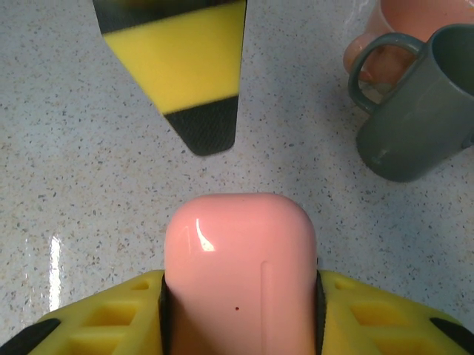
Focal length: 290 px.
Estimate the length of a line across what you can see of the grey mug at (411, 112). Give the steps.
Real size ≈ 12.6 cm
Opposite edges: (411, 36), (411, 180)
Apparent size = 180 - 36 = 144 px
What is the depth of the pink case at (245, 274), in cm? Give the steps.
Real size ≈ 4.1 cm
Opposite edges: (165, 274), (315, 274)
Apparent size = 315 - 165 = 150 px
Distance from the camera = focal length × real size / apparent size = 290 × 4.1 / 150 = 7.9 cm
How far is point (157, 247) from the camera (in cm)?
23.2
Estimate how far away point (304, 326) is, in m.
0.08
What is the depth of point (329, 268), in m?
0.24
